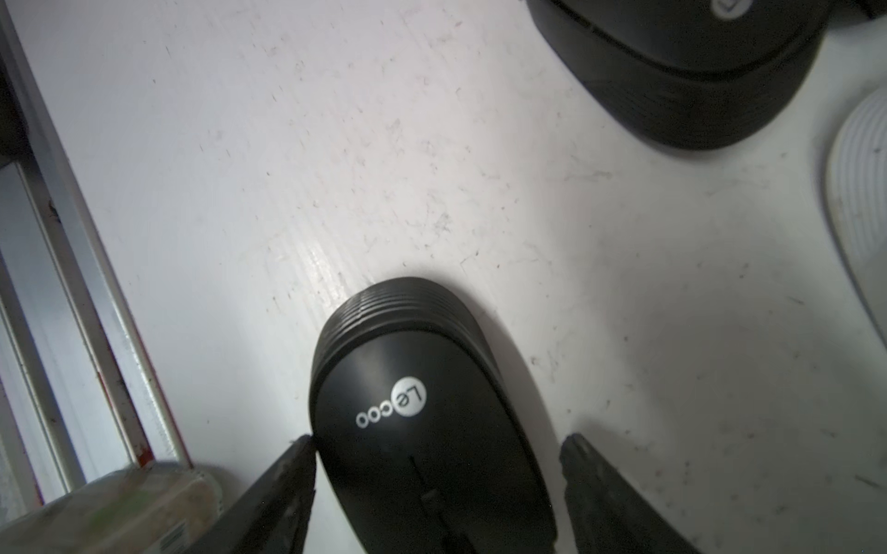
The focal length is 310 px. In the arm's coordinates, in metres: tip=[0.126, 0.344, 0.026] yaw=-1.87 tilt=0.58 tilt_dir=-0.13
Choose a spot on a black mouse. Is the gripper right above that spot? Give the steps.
Black mouse: pixel (431, 430)
Spot straight below the gripper: (442, 451)
Error right in the image: about -0.001 m
Error up in the image: about 0.010 m
Image right, in the arm's axes = (cos(yaw), sin(yaw)) = (cos(-1.87), sin(-1.87)) = (-0.295, -0.956)
Image up, in the arm's axes = (-sin(yaw), cos(yaw)) = (0.956, -0.295)
Move = error right * image right + error up * image up = -0.001 * (-0.295, -0.956) + 0.010 * (0.956, -0.295) = (0.010, -0.002) m
New position = tip + move = (0.126, 0.344) + (0.010, -0.002) = (0.136, 0.342) m
Length of the move = sqrt(0.010^2 + (-0.002)^2) = 0.010 m
Lined up (within 0.02 m)? 0.010 < 0.02, so yes
